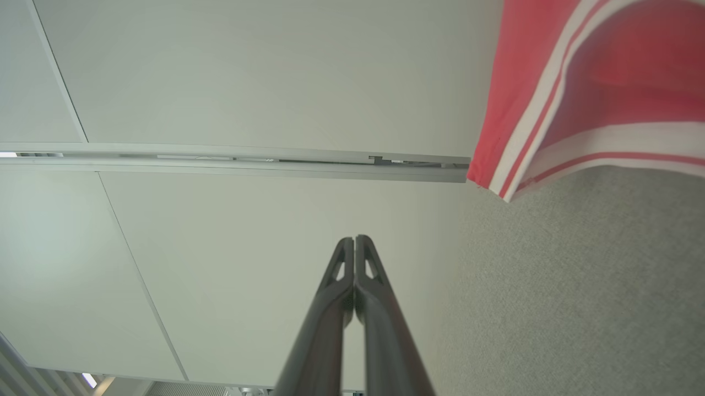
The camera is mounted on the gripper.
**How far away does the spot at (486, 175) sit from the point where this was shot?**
about 17.6cm

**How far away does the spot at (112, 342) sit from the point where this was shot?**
about 115.6cm

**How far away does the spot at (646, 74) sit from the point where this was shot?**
about 9.6cm

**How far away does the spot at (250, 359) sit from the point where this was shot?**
about 112.8cm

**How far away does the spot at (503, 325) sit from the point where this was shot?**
about 25.7cm

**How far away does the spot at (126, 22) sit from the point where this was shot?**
about 59.7cm

